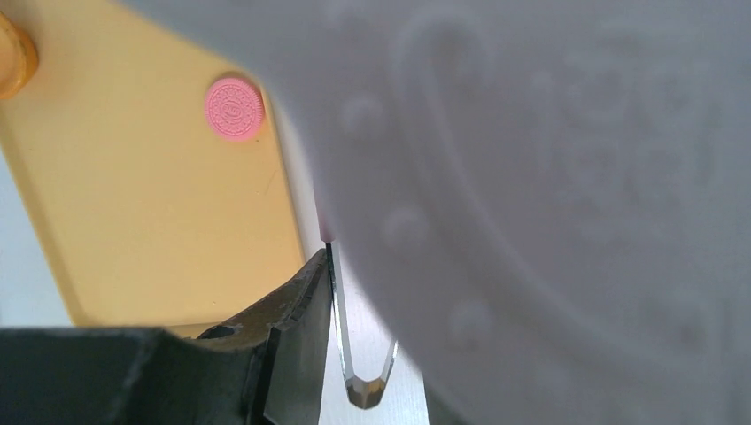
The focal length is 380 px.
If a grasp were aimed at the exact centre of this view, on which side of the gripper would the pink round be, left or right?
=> Left
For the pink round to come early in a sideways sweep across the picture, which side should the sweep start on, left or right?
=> Left
